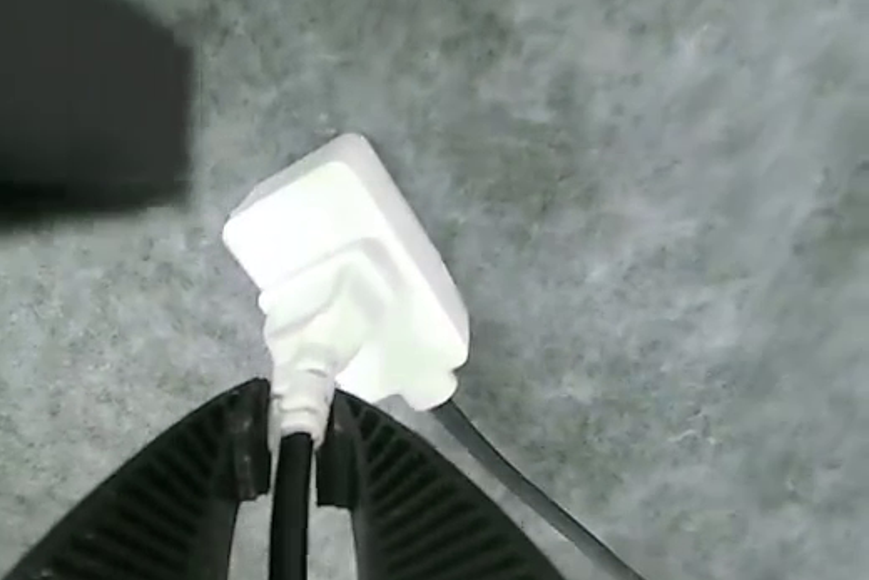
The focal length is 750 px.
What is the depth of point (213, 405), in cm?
11.4
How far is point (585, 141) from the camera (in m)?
0.140
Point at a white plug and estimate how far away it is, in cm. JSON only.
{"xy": [361, 305], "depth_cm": 13.1}
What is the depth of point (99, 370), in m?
0.190
